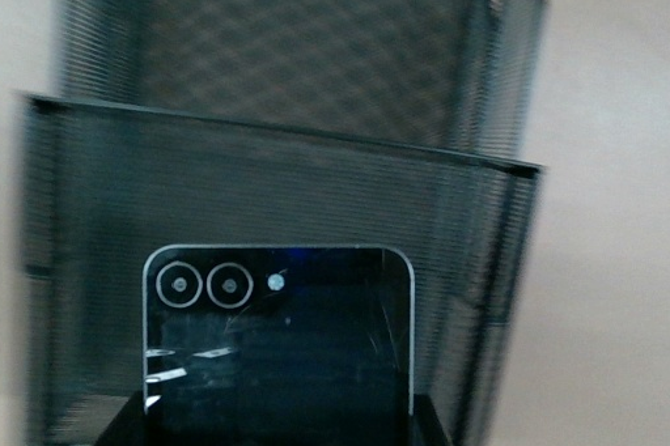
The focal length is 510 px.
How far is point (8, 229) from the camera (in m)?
0.382
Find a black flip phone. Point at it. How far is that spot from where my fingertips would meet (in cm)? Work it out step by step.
Where the fingertips would meet: pixel (286, 413), depth ≈ 16.4 cm
Black flip phone: pixel (280, 345), depth ≈ 14.2 cm
Forward = object depth - fingertip depth = 14.2 - 16.4 = -2.2 cm
Right of the fingertips ≈ 0.0 cm
Down from the fingertips ≈ -2.7 cm
Distance = √(forward² + right² + down²) = √((-2.2)² + 0.0² + (-2.7)²) = 3.5 cm
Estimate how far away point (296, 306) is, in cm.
14.2
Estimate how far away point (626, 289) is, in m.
0.430
